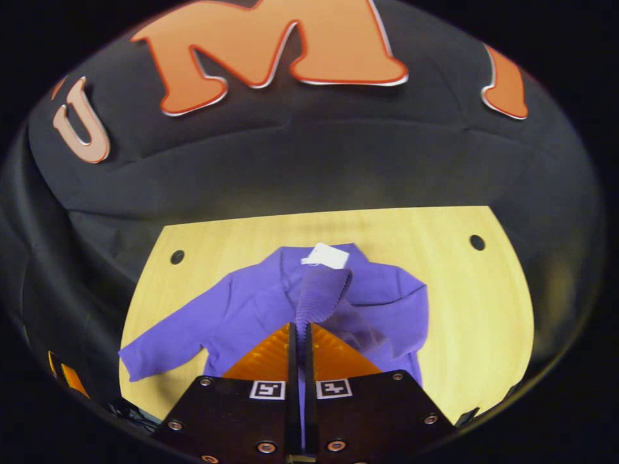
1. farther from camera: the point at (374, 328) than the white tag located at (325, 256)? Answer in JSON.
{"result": false}
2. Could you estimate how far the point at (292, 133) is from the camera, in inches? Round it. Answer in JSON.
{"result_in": 12}
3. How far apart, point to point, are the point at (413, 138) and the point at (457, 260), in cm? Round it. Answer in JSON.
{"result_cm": 34}
